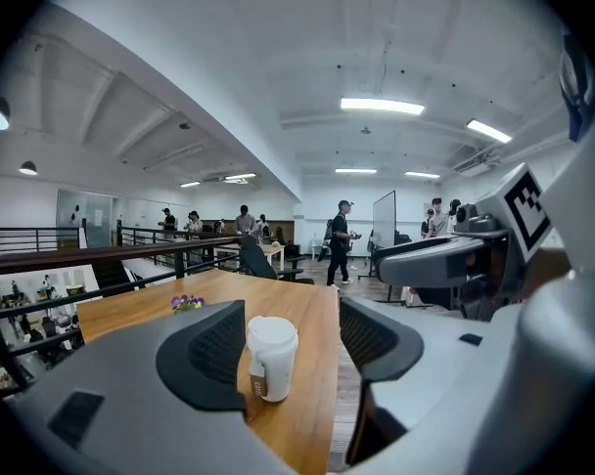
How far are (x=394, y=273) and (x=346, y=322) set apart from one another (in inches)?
1.97

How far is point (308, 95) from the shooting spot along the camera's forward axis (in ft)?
7.011

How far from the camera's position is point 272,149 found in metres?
2.590

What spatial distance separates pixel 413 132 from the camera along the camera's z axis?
276.3 centimetres

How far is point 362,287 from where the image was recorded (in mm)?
2718

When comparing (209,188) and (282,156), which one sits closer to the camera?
(282,156)

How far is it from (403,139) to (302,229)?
14.871ft

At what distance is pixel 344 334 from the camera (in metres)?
0.083

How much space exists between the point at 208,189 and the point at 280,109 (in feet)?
15.642

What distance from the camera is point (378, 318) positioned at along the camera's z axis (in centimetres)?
5.8

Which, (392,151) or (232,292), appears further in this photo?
(392,151)

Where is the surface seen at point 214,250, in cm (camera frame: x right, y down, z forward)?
(-158.0, 26.4, 260.6)

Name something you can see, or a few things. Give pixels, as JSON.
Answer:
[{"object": "bottle", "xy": [271, 357]}]

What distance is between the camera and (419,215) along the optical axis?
190.74 inches

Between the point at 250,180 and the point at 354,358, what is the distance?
21.079 feet

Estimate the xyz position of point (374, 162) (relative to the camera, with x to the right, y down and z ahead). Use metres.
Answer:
(2.897, -2.790, 4.799)

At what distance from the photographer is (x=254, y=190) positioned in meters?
5.801

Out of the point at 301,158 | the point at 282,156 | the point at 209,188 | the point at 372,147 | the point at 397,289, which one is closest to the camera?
the point at 397,289
